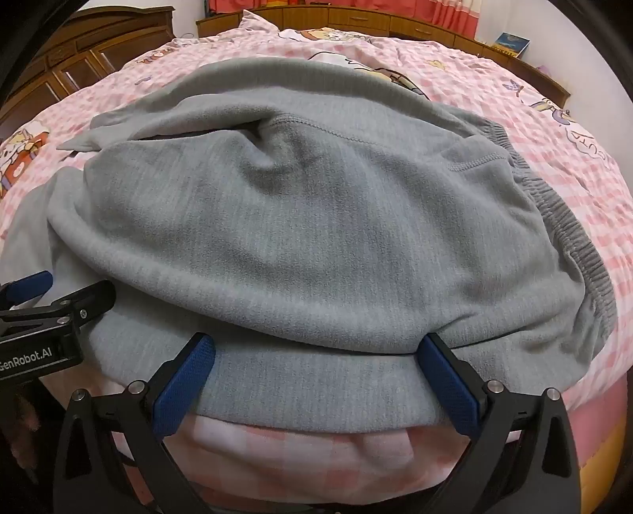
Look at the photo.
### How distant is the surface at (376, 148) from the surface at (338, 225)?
5.6 centimeters

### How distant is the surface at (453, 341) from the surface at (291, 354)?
7.4 centimeters

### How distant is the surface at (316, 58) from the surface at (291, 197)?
36.8 centimeters

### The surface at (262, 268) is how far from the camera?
10.3 centimeters

